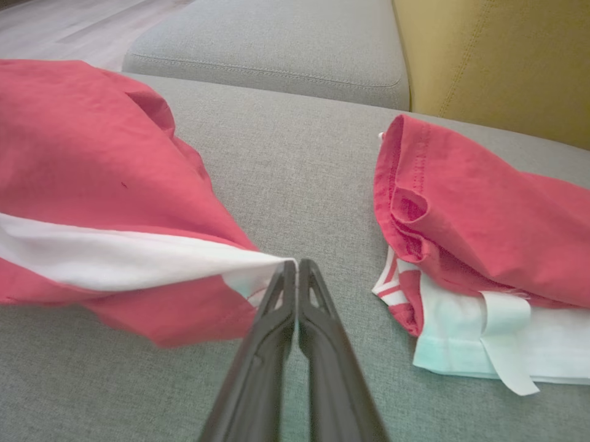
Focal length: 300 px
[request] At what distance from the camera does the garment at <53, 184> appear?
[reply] It's about 14.3 cm away.
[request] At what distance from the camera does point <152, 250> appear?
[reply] It's about 11.5 cm away.
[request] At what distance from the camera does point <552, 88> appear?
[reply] It's about 43.2 cm away.
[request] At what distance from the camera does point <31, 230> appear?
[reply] It's about 13.5 cm away.
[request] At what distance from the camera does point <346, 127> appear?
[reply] It's about 33.5 cm away.
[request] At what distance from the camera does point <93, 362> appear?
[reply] It's about 15.5 cm away.
